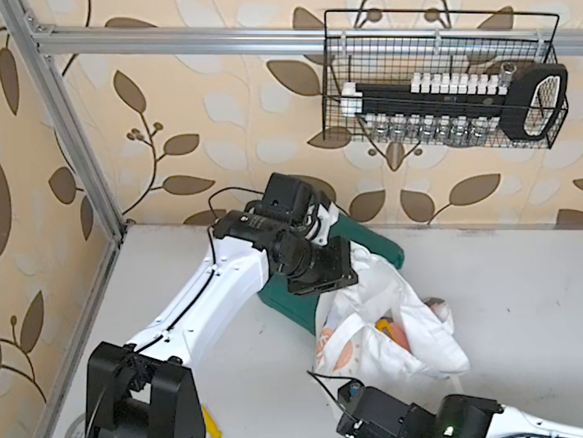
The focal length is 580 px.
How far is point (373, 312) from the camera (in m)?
1.017
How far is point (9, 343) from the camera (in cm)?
91.6
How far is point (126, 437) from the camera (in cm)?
52.5
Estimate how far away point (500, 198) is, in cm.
120.4
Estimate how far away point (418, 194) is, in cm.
120.5
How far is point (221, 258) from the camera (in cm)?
61.6
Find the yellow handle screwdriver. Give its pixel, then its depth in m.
(209, 421), 0.940 m
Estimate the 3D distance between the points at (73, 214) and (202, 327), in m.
0.721
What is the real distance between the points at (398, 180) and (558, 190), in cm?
33.0
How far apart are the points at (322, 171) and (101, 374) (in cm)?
72.7
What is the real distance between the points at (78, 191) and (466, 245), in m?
0.785
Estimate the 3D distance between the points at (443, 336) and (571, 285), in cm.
36.7
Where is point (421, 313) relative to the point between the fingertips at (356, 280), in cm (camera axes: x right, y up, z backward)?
10.0, -5.1, -0.5
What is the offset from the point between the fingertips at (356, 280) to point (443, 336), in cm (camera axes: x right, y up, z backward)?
13.8, -8.9, -2.4
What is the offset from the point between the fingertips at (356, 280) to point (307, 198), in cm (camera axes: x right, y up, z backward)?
-6.3, 10.5, 14.6
